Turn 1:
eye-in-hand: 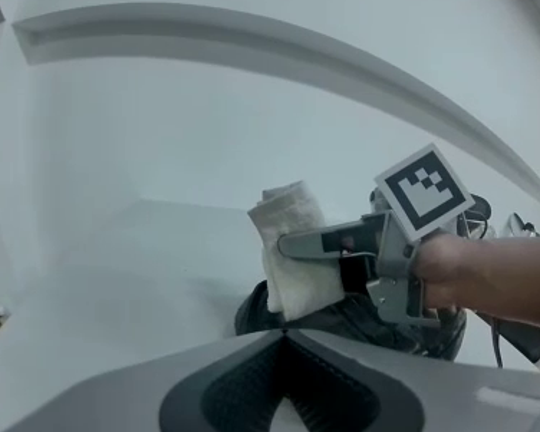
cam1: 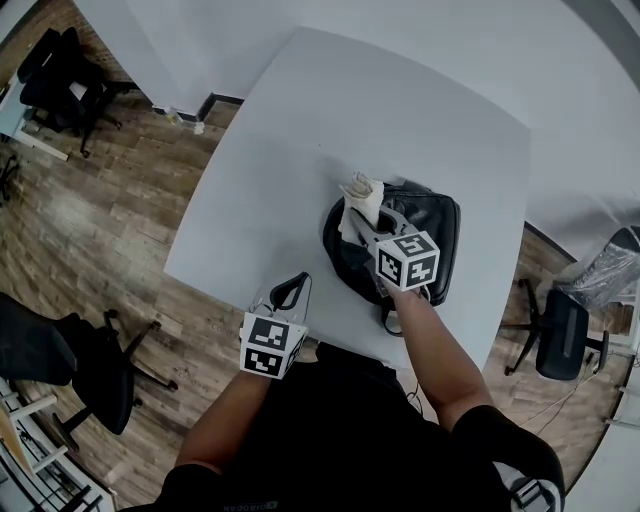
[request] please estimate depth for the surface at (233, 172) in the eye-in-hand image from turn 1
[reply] approx. 91.0 centimeters
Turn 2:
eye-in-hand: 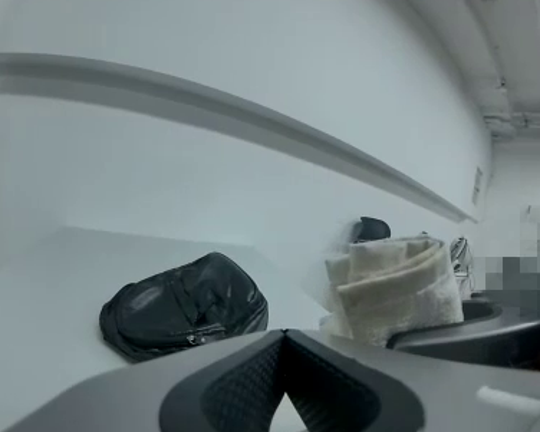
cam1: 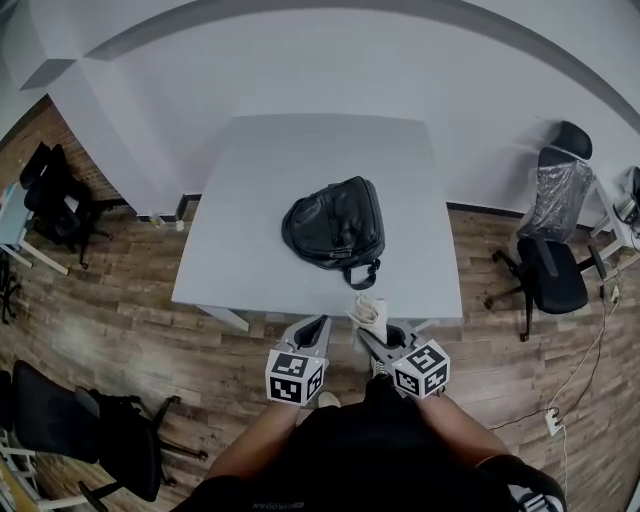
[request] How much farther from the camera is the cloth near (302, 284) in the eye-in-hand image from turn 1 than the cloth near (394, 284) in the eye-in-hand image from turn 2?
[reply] 13.0 centimeters
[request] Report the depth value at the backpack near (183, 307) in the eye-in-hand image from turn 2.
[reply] approx. 42.3 centimeters
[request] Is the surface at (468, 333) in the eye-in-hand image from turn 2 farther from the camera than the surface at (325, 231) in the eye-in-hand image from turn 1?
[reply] no
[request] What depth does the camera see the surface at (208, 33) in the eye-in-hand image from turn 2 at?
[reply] approx. 82.0 centimeters
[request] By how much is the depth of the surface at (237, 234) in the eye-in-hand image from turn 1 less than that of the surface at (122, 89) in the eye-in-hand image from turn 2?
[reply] 15.9 centimeters
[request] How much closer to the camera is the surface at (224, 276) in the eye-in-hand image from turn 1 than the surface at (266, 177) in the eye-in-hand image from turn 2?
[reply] 76.8 centimeters
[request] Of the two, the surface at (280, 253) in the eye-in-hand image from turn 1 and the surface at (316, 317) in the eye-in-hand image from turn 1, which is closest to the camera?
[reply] the surface at (280, 253) in the eye-in-hand image from turn 1
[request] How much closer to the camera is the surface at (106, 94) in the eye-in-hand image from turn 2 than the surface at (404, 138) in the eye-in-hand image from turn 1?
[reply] 16.1 centimeters
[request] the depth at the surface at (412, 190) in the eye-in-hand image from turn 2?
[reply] approx. 185.7 centimeters
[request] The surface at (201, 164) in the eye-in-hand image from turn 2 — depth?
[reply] approx. 107.3 centimeters
